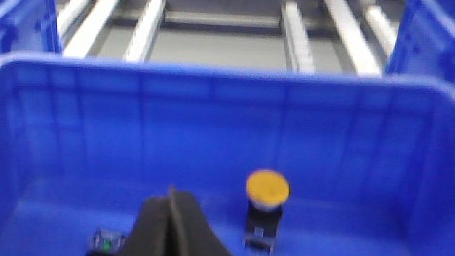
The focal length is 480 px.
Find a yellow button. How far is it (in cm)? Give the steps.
Location: (267, 186)
Opposite edges: (246, 188), (289, 188)
Size in pixels = 289 - 246 = 43 px
Real size ≈ 3.8 cm
Distance from the camera = focal length × real size / size in pixels = 480 × 3.8 / 43 = 42.4 cm
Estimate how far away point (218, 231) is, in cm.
49.3
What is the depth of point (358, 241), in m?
0.48
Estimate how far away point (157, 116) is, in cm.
48.2
